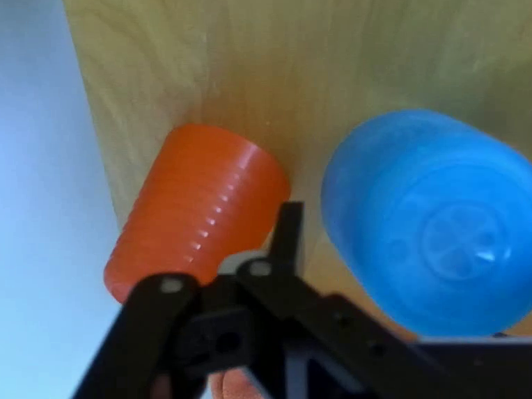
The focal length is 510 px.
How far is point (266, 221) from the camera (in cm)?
27.3
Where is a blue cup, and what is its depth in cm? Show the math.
Location: (460, 233)
Opposite edges: (381, 309), (494, 139)
Size in the image = sqrt((494 - 381)**2 + (309 - 139)**2) = 204 px
Physical size ~ 6.0 cm
Distance = focal length * physical size / size in the image = 510 * 6.0 / 204 = 15.0 cm
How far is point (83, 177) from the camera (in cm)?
77.0
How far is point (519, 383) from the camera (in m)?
0.086
